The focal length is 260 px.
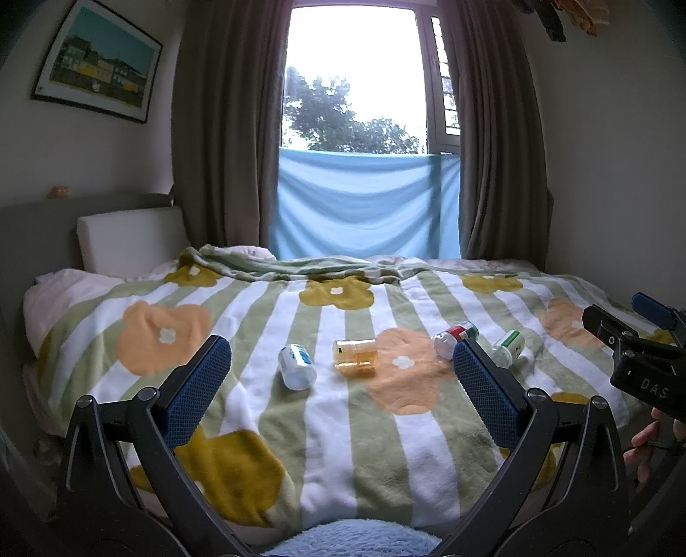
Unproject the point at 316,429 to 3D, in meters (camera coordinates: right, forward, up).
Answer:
(-0.039, 0.347, -0.239)

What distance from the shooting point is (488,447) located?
0.282 meters

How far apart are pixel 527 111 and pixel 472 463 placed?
5.731 ft

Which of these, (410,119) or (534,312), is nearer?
(534,312)

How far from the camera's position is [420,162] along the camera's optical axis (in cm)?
132.3

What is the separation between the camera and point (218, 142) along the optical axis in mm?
1143

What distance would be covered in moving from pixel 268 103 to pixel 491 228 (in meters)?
1.366

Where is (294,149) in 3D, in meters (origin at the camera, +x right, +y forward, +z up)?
(-0.258, 1.311, 0.655)

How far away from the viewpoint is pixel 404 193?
4.433 ft

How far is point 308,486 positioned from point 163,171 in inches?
54.64

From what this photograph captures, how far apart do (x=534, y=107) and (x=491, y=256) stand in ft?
3.283

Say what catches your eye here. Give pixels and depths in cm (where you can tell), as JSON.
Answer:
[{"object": "red-and-green cup", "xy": [453, 338]}, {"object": "blue label", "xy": [303, 355]}, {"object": "blue cloth", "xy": [365, 205], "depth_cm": 135.6}, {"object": "white pillow", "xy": [129, 240], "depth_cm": 74.9}, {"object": "amber clear cup", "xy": [355, 357]}, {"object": "bed", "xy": [326, 429], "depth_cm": 34.8}]

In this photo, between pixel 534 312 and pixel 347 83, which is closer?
pixel 534 312

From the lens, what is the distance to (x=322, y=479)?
0.256 m

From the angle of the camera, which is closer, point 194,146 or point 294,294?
point 294,294

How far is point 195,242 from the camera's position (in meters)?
1.239

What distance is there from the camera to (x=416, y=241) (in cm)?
138.4

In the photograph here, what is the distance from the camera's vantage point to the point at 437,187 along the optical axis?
4.425 feet
